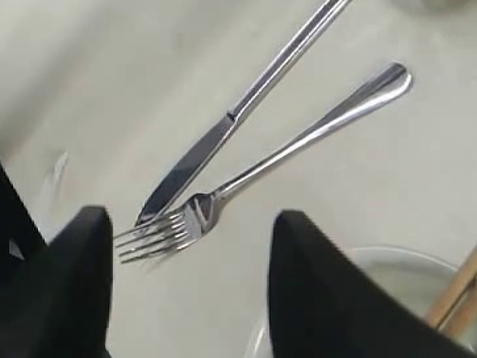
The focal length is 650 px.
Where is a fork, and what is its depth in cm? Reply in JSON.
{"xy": [175, 229], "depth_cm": 40.9}
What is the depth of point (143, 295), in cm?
40.5
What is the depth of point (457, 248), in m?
0.313
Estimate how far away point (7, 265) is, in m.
0.515
